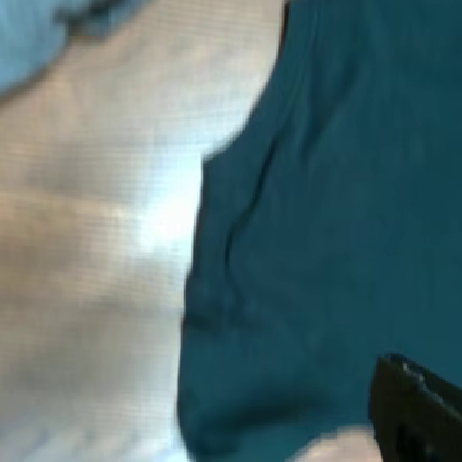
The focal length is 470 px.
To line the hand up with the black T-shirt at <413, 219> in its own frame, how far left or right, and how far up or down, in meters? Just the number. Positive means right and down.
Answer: (0.185, 0.094)
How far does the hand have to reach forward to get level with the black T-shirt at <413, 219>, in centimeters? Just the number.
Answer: 24.2
